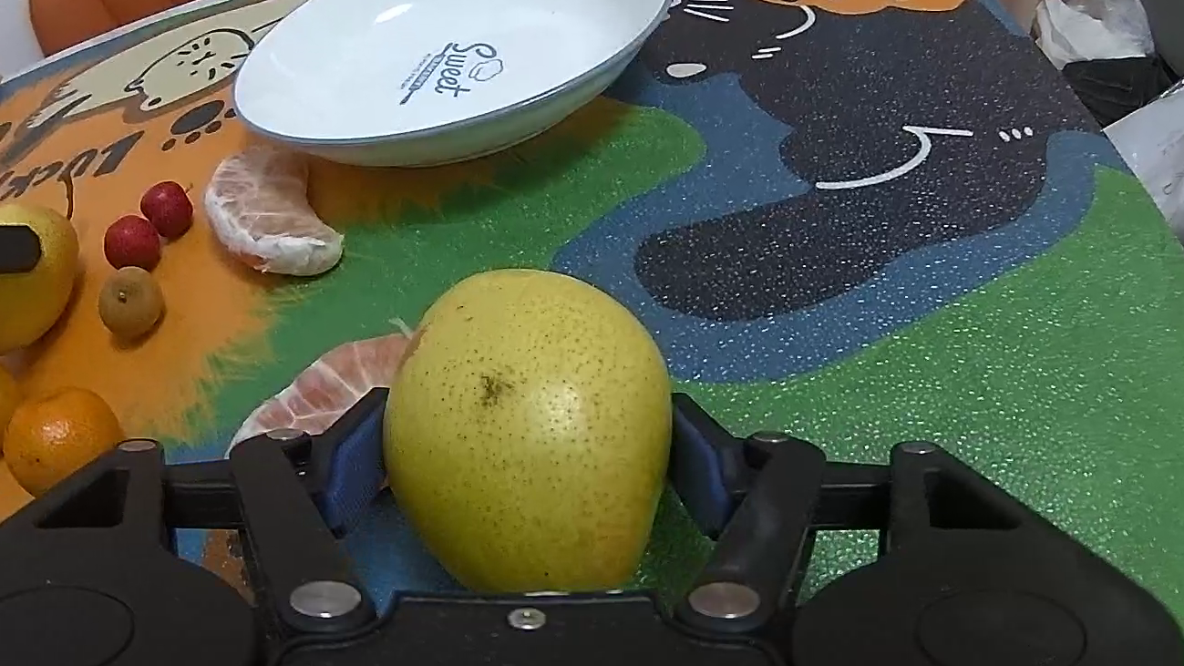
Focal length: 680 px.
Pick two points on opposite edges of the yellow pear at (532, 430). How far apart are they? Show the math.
Physical span ≈ 5.1 cm
Edges: (385, 430), (670, 430)
Span in pixels = 670 − 385 = 285 px
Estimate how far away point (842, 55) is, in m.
0.279
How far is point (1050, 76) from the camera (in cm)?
23.9
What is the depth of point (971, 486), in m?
0.071
